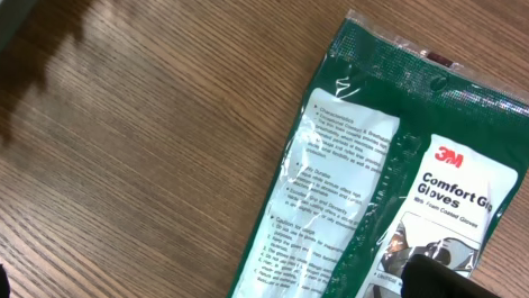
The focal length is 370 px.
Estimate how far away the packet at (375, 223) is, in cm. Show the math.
True size ≈ 12.7 cm
Endpoints: (275, 177), (471, 268)
Size in pixels = sqrt((471 - 275)^2 + (268 - 177)^2) = 216 px
Depth = focal length * true size / size in pixels = 370 * 12.7 / 216 = 21.8 cm
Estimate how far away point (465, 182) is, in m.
0.206
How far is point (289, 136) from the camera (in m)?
0.218
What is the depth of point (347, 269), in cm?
21.2
